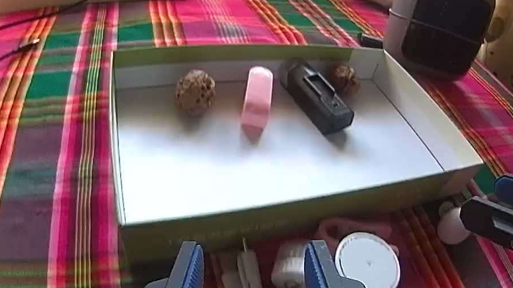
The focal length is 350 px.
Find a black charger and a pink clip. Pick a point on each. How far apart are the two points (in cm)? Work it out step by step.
Black charger: pixel (317, 102), depth: about 25.3 cm
Pink clip: pixel (255, 102), depth: about 23.2 cm
Gap across the image: about 4.6 cm
Depth gap = 25.3 - 23.2 = 2.1 cm
Straight-line distance = sqrt(gap across the image^2 + depth gap^2) = sqrt(4.6^2 + 2.1^2) = 5.1 cm
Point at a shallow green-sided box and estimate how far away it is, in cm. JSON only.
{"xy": [280, 213], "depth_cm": 16.5}
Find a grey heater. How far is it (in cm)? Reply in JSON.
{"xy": [441, 13], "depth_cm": 30.5}
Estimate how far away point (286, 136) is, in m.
0.246
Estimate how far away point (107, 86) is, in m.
0.252
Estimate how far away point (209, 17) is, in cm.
36.6
